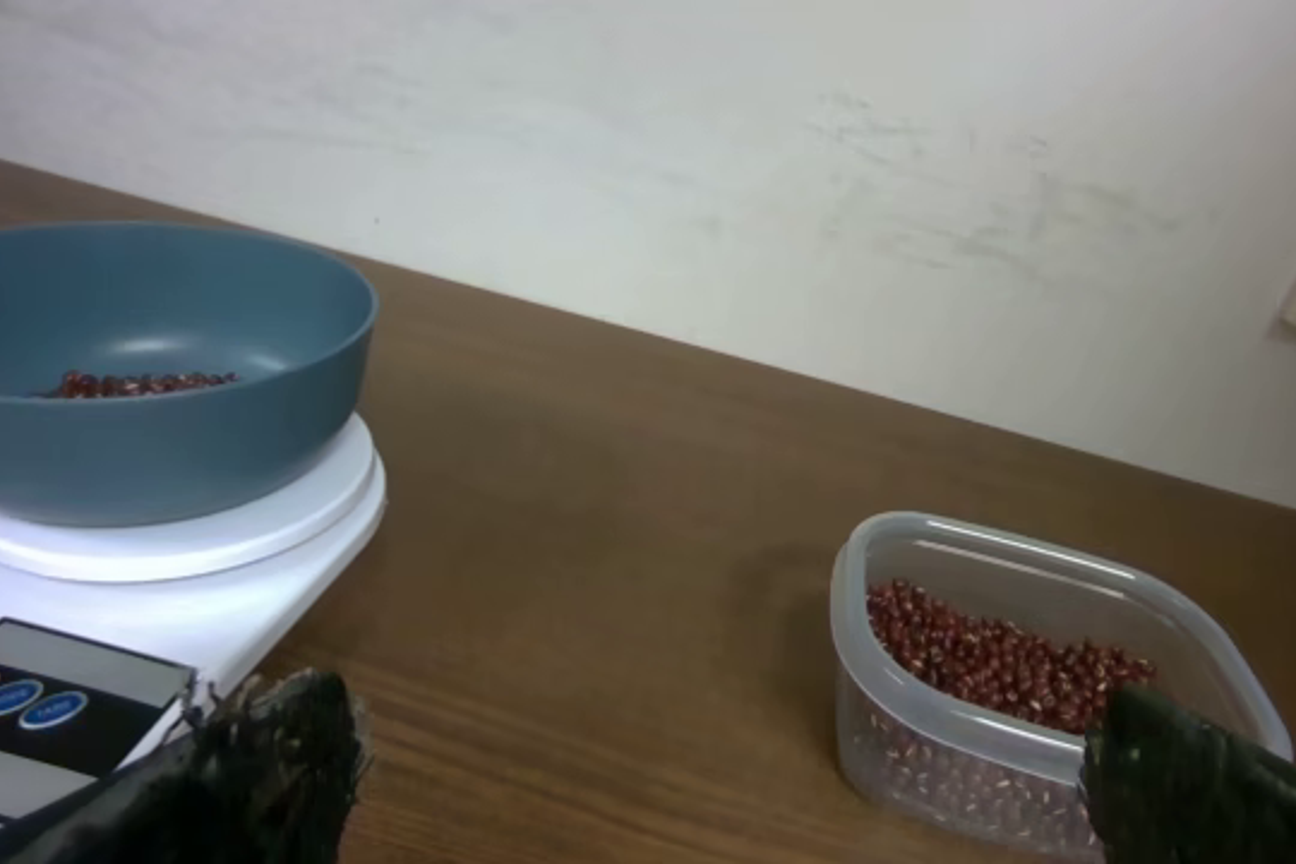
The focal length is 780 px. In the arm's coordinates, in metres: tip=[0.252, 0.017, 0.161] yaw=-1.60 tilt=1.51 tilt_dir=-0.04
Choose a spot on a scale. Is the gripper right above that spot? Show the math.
Scale: at (212, 541)
Going straight down, the gripper lands: below the picture
Gap right in the picture ≈ -0.168 m
Gap up in the picture ≈ 0.162 m
Picture right, in the arm's axes = (cos(yaw), sin(yaw)) = (cos(-1.60), sin(-1.60)) = (-0.029, -1.000)
Picture up, in the arm's axes = (-sin(yaw), cos(yaw)) = (1.000, -0.029)
Move = gap right × picture right + gap up × picture up = -0.168 × (-0.029, -1.000) + 0.162 × (1.000, -0.029) = (0.167, 0.163) m
New position = tip + move = (0.252, 0.017) + (0.167, 0.163) = (0.419, 0.180) m
Length of the move = √(0.167² + 0.163²) = 0.233 m
Lined up (within 0.02 m)? 0.233 ≥ 0.02, so no
